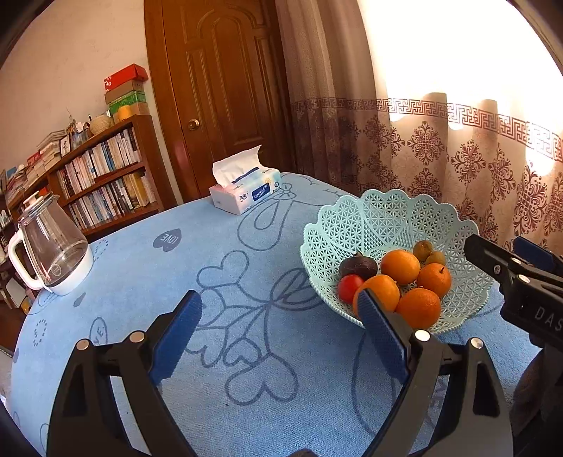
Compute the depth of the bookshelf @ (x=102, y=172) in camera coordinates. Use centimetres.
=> approximately 94 cm
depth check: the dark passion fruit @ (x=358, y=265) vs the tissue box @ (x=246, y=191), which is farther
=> the tissue box
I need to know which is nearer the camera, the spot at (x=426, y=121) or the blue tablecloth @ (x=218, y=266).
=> the blue tablecloth @ (x=218, y=266)
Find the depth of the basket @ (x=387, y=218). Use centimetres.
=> approximately 28 cm
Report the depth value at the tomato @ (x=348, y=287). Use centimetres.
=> approximately 18 cm
